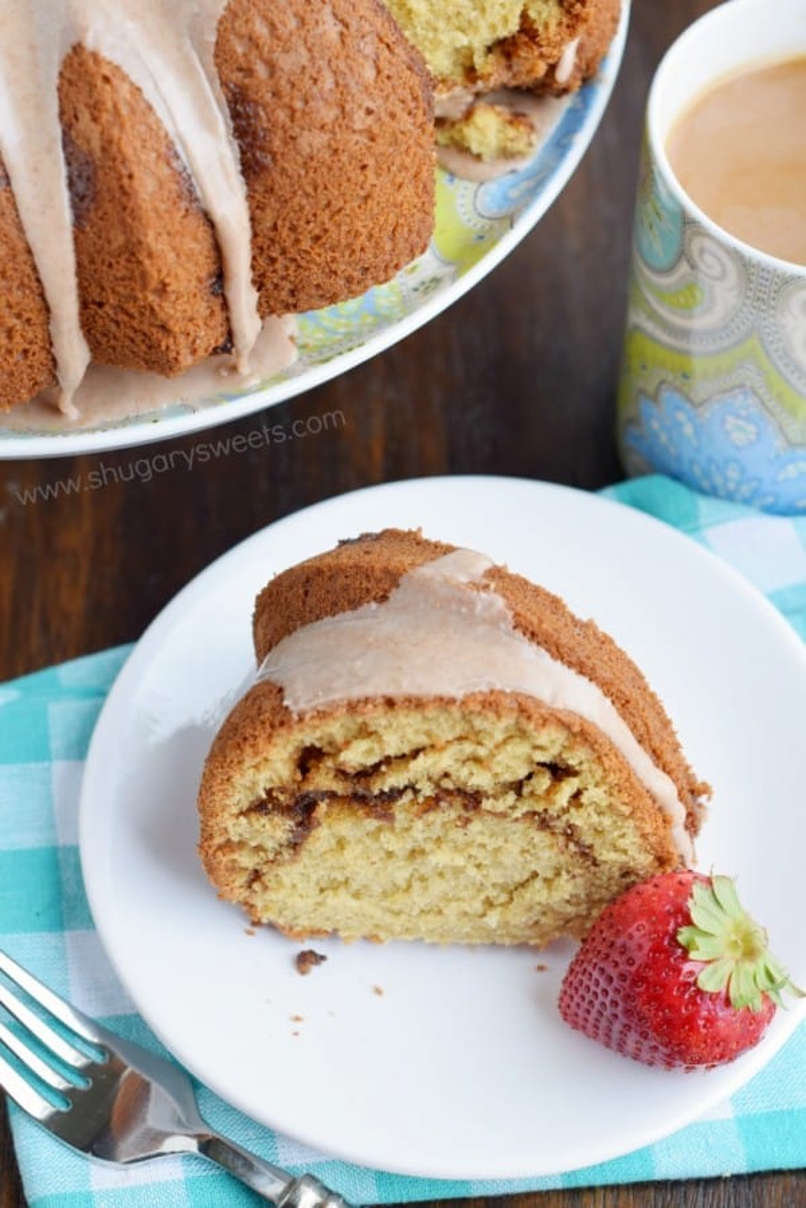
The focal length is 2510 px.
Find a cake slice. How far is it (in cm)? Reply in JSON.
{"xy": [437, 756], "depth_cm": 52.3}
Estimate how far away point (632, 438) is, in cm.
64.5
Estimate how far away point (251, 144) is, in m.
0.501
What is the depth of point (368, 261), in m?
0.529
